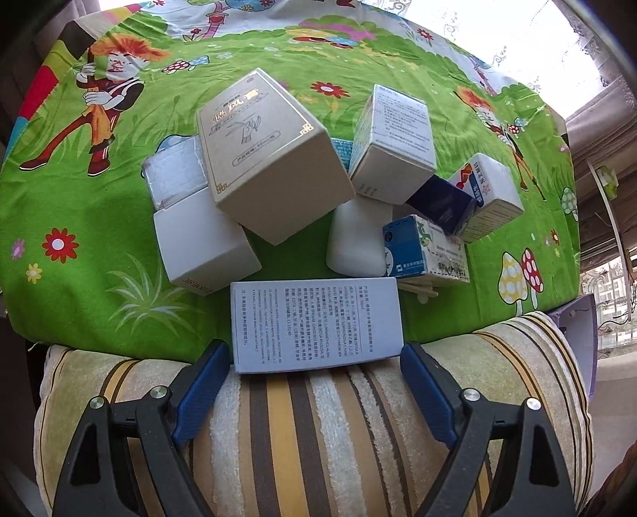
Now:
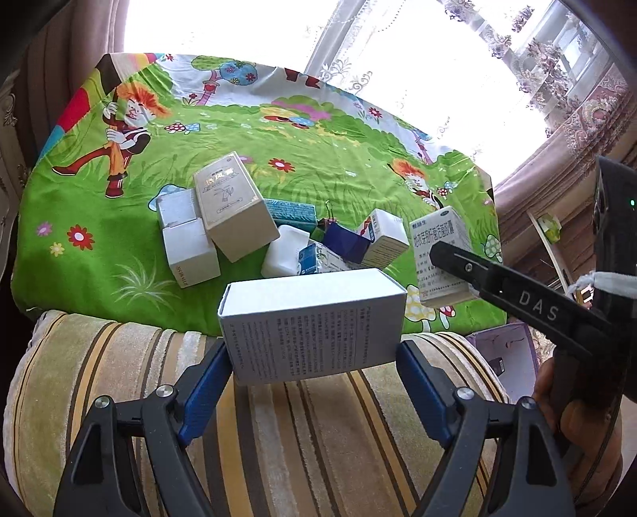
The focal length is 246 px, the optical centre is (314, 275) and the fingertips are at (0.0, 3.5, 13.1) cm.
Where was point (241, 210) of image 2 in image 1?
[283, 154]
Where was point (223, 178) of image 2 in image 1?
[242, 106]
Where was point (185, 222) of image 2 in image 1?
[188, 195]
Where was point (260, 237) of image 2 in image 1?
[321, 197]
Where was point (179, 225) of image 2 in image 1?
[178, 203]
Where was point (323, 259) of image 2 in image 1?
[429, 243]
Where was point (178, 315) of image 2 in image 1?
[205, 341]
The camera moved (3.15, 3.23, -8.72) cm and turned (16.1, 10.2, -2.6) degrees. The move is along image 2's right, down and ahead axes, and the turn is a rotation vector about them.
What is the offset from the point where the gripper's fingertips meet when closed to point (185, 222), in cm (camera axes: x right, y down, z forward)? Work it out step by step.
In image 1: (188, 195)
Lens distortion: too large to triangulate
Depth by eye ≈ 18.9 cm
Right of the camera ≈ -11.1 cm
Down from the camera ≈ -4.6 cm
Offset = (right, down, depth) - fingertips = (-11.1, -4.6, 18.9) - (0.0, 3.5, 13.1) = (-11.1, -8.1, 5.8) cm
Is that point where the fingertips would close? no
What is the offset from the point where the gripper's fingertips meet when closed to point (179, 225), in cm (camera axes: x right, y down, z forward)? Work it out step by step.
In image 1: (178, 203)
Lens distortion: too large to triangulate
Depth by eye ≈ 18.4 cm
Right of the camera ≈ -11.5 cm
Down from the camera ≈ -4.2 cm
Offset = (right, down, depth) - fingertips = (-11.5, -4.2, 18.4) - (0.0, 3.5, 13.1) = (-11.5, -7.7, 5.3) cm
Is that point where the fingertips would close? no
